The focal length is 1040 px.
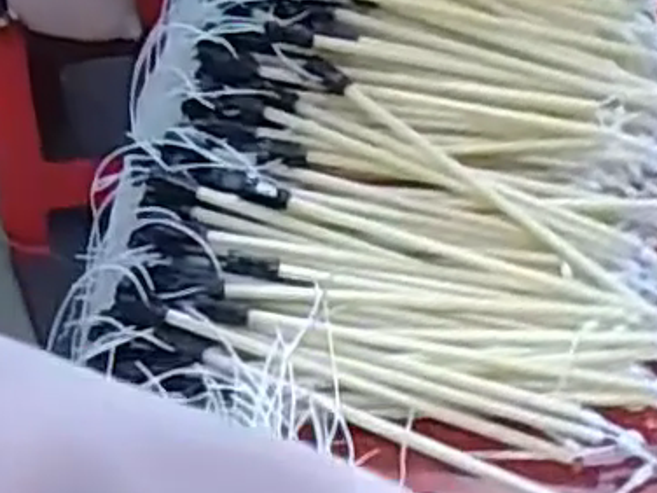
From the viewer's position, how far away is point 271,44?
50.3cm

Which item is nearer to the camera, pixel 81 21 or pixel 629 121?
pixel 629 121

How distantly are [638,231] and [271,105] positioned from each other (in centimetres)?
19.2

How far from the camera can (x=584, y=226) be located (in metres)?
0.493

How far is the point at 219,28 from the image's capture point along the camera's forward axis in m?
0.515

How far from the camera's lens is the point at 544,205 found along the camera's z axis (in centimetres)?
49.9

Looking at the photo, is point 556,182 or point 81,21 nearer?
point 556,182

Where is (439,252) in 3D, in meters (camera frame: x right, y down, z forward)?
(0.051, 0.002, 0.478)

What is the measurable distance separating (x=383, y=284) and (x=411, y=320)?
0.068ft

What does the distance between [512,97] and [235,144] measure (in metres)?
0.140

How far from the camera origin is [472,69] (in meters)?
0.515

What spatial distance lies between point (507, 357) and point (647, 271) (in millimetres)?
97

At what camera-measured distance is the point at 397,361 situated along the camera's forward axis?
0.445 metres

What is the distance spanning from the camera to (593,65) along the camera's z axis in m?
0.530

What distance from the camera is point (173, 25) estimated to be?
1.738 ft

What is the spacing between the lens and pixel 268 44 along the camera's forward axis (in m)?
0.504

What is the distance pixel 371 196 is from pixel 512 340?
95 mm

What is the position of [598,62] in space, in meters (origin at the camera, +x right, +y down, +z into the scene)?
(0.142, -0.097, 0.532)

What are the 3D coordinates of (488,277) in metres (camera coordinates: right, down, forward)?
(0.073, 0.013, 0.473)

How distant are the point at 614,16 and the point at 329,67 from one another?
17.2 centimetres
